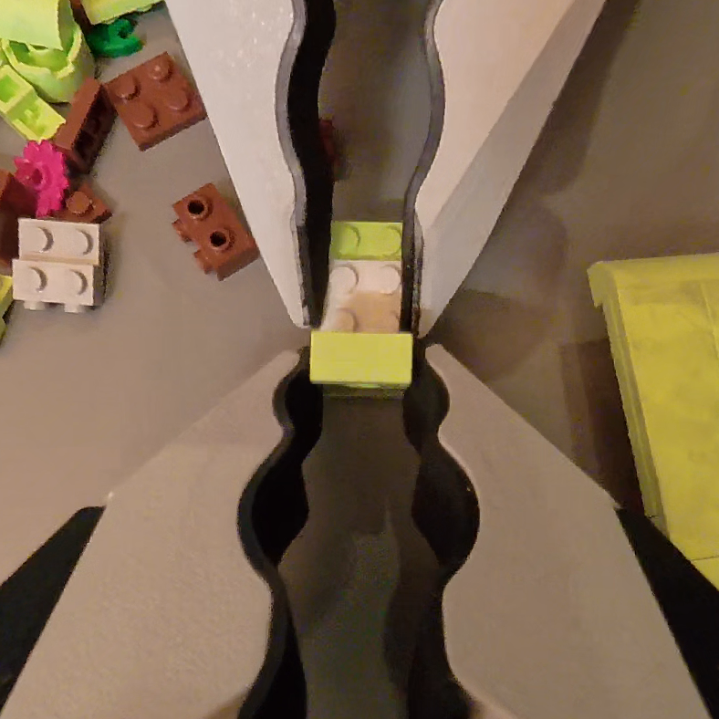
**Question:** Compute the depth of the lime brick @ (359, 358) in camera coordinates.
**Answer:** 12.1 cm from the camera.

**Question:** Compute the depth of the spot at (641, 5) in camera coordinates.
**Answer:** 17.9 cm from the camera.

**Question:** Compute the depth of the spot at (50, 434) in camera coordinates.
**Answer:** 14.7 cm from the camera.

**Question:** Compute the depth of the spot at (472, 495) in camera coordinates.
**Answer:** 9.6 cm from the camera.

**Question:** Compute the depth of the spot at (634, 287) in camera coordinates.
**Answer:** 13.3 cm from the camera.

